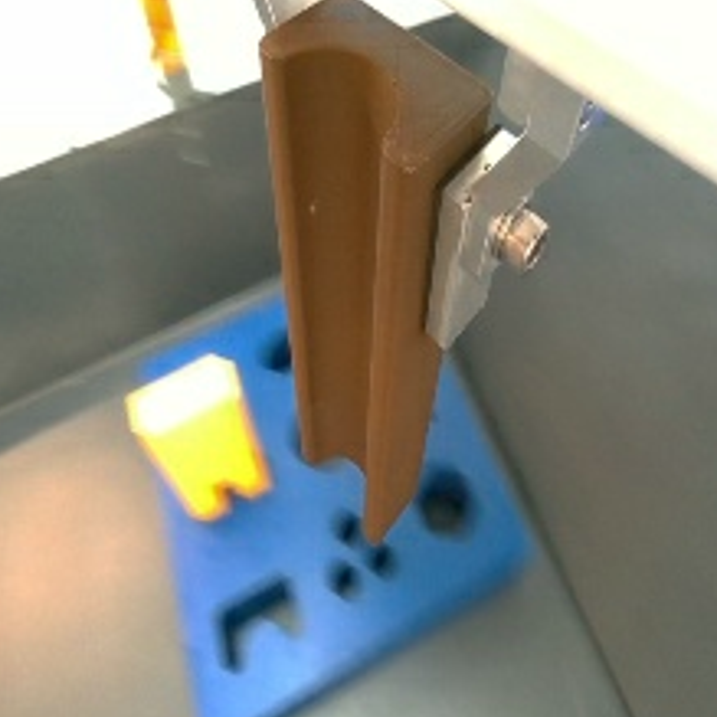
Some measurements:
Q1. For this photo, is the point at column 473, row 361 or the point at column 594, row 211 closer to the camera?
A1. point at column 594, row 211

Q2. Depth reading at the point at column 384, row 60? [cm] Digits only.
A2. 10.9

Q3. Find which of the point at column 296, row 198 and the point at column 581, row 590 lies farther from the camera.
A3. point at column 581, row 590

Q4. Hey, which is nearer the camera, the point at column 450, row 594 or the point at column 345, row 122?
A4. point at column 345, row 122

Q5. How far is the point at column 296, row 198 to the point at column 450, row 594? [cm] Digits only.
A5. 26.4

